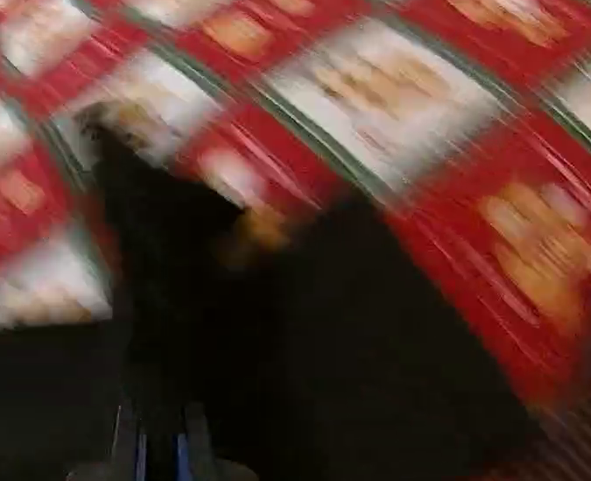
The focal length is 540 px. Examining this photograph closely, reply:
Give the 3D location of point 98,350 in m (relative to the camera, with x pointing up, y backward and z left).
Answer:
(-0.045, -0.205, 0.079)

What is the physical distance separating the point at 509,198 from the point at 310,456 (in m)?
0.128

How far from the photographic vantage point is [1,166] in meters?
0.310

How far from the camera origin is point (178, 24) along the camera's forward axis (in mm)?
355

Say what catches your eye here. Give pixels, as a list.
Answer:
- pants (192, 326)

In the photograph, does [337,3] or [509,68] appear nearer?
[509,68]

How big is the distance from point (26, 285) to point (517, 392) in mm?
221

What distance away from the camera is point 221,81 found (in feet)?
0.975

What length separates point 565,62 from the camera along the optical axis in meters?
0.253

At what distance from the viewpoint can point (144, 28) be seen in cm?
36.8

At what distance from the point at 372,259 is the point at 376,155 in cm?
5.8

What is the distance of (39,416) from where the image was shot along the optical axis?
7.17 inches

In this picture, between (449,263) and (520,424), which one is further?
(449,263)

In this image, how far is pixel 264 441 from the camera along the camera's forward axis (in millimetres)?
158

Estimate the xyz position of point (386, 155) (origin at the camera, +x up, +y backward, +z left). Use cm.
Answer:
(3.8, -23.8, -4.2)

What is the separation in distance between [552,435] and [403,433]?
0.051m

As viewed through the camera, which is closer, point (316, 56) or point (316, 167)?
point (316, 167)

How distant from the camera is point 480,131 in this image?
23.4 centimetres
